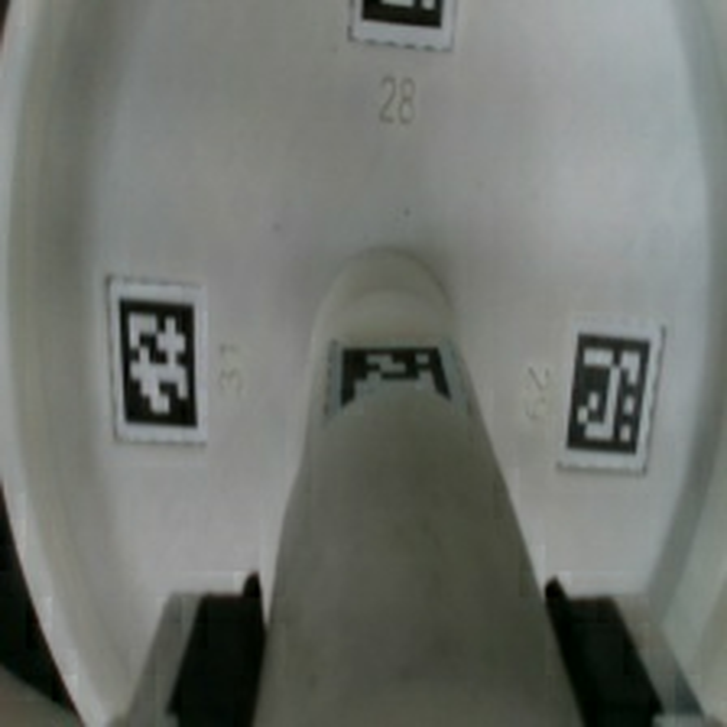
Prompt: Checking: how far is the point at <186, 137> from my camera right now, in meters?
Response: 0.134 meters

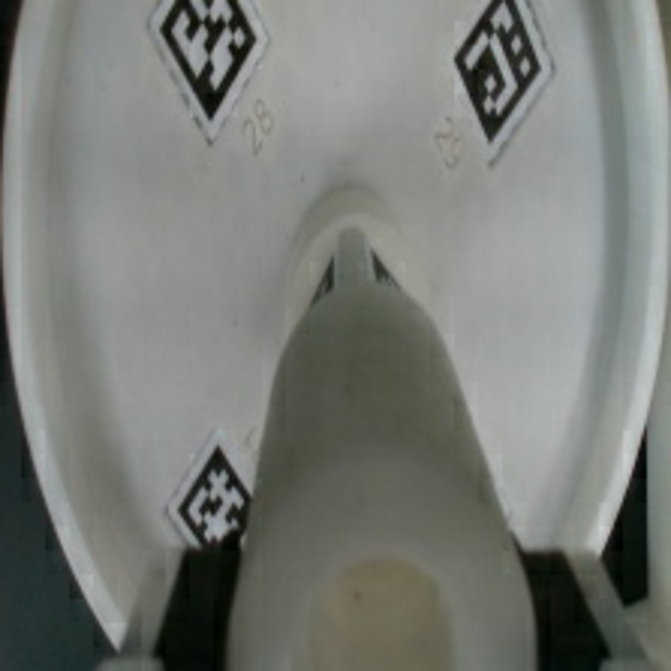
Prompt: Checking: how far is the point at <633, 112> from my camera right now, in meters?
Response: 0.150 meters

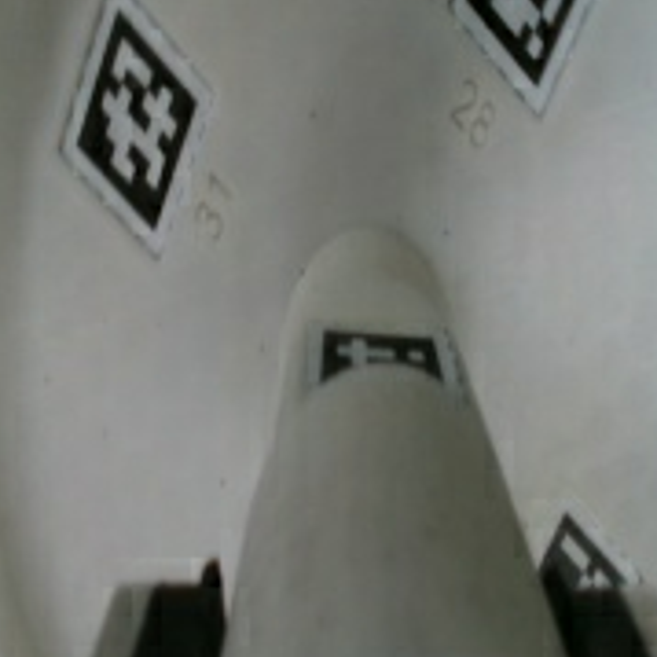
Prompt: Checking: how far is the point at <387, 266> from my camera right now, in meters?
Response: 0.129 meters

